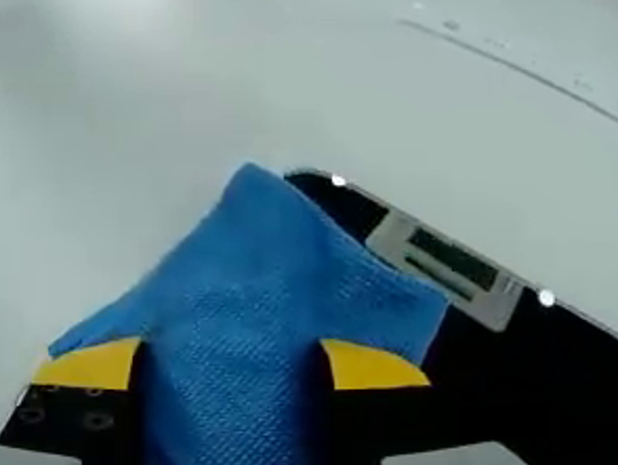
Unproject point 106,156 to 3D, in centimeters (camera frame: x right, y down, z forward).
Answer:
(-9.9, -3.5, 19.8)

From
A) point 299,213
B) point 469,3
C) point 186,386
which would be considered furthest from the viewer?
point 469,3

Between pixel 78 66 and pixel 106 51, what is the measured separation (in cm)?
2.6

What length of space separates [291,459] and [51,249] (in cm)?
12.5

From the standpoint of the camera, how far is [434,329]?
137 millimetres

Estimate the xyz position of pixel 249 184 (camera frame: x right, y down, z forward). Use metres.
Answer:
(-0.021, -0.017, 0.152)

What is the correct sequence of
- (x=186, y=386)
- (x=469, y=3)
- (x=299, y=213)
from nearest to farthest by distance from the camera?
1. (x=186, y=386)
2. (x=299, y=213)
3. (x=469, y=3)

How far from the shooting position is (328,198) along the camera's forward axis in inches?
7.49

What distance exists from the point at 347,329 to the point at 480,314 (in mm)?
63

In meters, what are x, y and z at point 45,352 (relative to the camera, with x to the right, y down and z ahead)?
(-0.088, 0.046, 0.132)

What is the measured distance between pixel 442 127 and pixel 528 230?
8.1 cm

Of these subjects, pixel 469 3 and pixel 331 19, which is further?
pixel 469 3

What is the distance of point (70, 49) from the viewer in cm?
26.4

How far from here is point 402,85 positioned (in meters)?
0.27

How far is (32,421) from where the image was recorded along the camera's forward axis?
69mm

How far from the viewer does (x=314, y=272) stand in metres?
0.14

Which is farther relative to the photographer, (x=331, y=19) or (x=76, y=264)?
(x=331, y=19)

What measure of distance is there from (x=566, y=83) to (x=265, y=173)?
294 mm

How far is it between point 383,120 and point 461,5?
0.25 m

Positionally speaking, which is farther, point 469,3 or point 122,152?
point 469,3

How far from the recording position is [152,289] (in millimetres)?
131

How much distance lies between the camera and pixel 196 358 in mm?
117

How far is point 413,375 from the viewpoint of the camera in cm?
10.2
